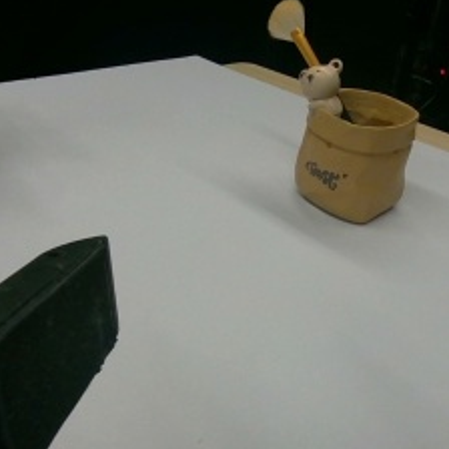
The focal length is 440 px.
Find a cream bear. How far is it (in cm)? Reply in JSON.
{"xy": [319, 79], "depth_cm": 29.3}
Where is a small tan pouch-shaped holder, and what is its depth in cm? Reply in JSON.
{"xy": [355, 153], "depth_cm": 29.1}
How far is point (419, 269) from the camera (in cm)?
28.3
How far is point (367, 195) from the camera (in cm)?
30.8
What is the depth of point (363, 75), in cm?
163.9
